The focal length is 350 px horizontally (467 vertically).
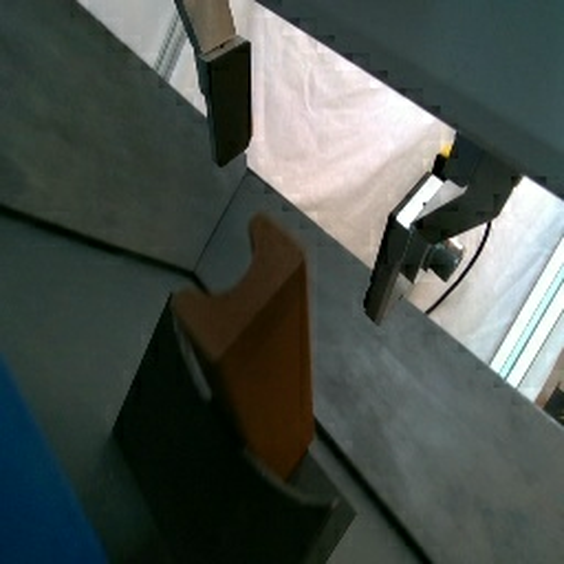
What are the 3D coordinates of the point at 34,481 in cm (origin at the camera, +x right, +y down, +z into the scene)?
(-7.0, 4.3, 9.9)

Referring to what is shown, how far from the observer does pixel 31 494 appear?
0.097m

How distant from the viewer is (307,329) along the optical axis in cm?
15.9

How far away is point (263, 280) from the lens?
0.128 metres

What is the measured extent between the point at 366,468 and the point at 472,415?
13.5cm

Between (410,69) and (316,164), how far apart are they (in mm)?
583

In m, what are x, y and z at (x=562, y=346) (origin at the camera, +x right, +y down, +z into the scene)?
(0.400, 0.066, 0.476)

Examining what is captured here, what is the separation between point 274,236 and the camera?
138 mm

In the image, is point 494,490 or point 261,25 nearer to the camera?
point 494,490

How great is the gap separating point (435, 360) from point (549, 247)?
228 millimetres

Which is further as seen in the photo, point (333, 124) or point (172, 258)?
point (333, 124)

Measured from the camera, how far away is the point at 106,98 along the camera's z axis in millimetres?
404

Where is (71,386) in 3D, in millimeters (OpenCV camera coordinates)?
(-126, 47, 211)

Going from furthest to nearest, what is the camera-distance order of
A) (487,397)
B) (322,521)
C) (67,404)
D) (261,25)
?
(261,25) > (487,397) > (67,404) > (322,521)

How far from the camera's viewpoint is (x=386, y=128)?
0.617 meters

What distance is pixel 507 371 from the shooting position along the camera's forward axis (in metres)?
0.467

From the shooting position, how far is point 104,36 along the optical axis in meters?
0.413

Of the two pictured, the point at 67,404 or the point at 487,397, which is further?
the point at 487,397

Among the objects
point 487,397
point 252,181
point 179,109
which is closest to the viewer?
point 487,397

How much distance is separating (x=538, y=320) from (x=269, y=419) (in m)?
0.474

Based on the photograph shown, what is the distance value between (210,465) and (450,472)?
0.948 ft

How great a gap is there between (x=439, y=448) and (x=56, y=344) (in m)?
0.361

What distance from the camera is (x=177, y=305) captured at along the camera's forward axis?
12.7cm
